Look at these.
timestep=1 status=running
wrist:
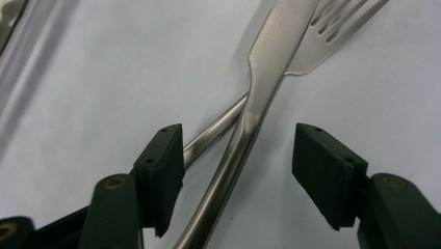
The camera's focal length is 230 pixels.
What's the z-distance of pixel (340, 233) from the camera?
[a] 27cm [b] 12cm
[b]
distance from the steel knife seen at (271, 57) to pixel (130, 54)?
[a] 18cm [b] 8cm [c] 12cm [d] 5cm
[b]
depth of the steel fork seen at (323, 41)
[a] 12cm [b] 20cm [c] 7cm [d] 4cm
[a]
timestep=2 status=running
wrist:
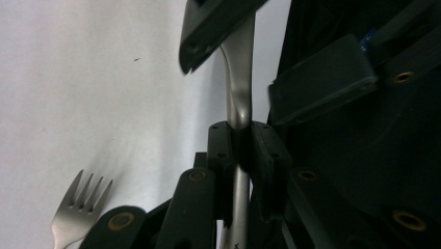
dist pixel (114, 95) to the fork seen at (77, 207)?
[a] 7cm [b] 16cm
[a]
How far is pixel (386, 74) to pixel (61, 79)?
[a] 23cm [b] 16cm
[b]
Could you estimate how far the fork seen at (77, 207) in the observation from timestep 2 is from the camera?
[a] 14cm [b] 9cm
[a]
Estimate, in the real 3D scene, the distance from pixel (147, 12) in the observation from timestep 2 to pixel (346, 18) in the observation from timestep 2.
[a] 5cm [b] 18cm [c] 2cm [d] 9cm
[b]
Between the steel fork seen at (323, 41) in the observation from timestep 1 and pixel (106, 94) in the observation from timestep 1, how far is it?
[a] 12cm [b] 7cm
[a]
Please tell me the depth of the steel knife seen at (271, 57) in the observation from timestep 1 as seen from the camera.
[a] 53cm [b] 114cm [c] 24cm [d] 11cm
[d]
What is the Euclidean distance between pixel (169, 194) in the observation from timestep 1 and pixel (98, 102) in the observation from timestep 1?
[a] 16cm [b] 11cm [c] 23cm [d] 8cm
[d]
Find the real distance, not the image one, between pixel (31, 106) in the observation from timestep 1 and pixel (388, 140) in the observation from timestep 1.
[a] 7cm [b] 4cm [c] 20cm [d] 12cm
[c]
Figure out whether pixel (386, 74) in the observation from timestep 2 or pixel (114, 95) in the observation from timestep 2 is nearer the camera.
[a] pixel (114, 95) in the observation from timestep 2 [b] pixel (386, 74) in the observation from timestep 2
[b]
